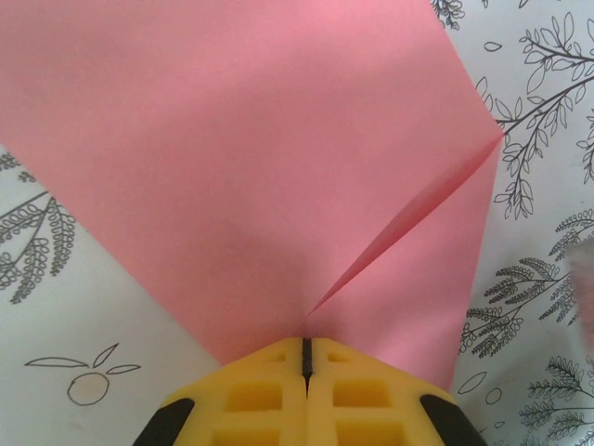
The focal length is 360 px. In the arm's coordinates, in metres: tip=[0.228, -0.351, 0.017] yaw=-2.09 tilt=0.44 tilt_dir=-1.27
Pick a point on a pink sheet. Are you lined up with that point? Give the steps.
Pink sheet: pixel (236, 143)
Going straight down, the gripper lands at: (304, 352)
Gap right in the picture: about -0.016 m
Gap up in the picture: about 0.054 m
Picture right, in the arm's axes = (cos(yaw), sin(yaw)) = (cos(-2.09), sin(-2.09)) = (-0.496, -0.868)
Picture up, in the arm's axes = (-sin(yaw), cos(yaw)) = (0.868, -0.496)
Move = gap right * picture right + gap up * picture up = -0.016 * (-0.496, -0.868) + 0.054 * (0.868, -0.496) = (0.055, -0.013) m
Target = tip + move = (0.228, -0.351) + (0.055, -0.013) = (0.283, -0.364) m
Length of the move = sqrt(0.055^2 + (-0.013)^2) = 0.057 m
Lined up (within 0.02 m)? 0.057 >= 0.02, so no
